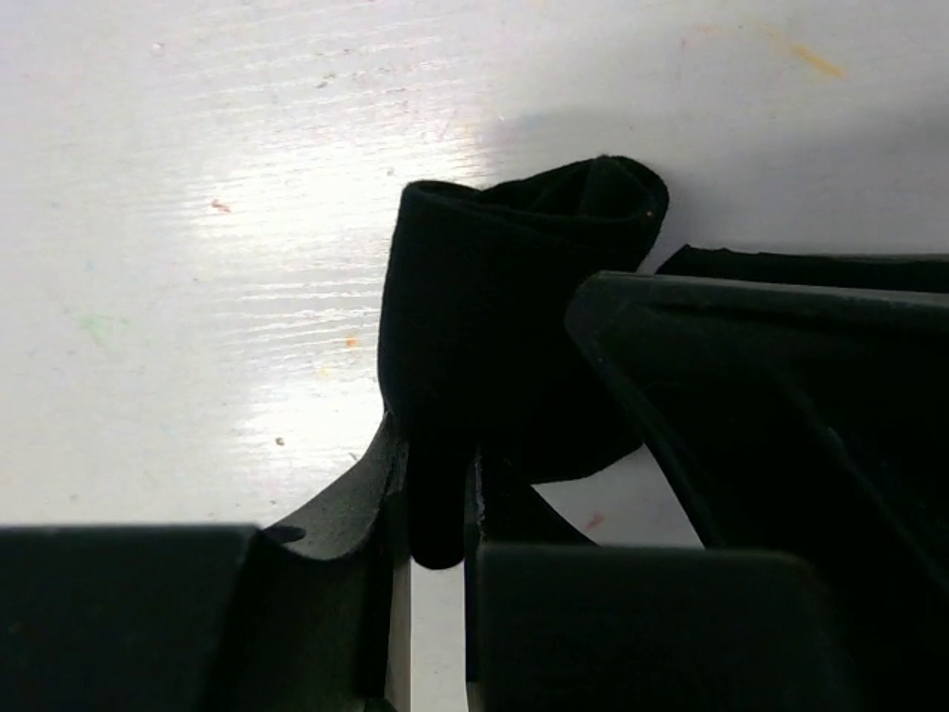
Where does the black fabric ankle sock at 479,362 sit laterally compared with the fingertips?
Close to 0.7 cm right.
